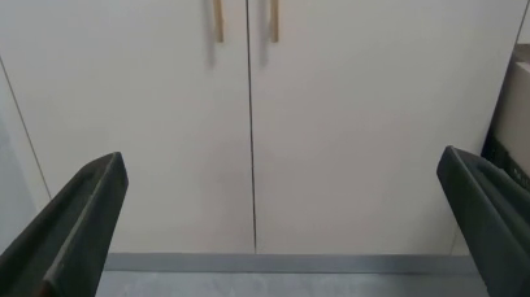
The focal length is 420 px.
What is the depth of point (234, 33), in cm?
64.8
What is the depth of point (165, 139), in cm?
76.8
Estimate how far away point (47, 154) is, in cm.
79.9
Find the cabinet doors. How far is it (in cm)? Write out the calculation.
Position in the image: (360, 87)
Endpoints: (252, 99), (494, 99)
Span in pixels = 494 - 252 = 242 px
Physical span: about 40.1 cm
Depth = focal length * physical span / span in pixels = 420 * 40.1 / 242 = 69.6 cm
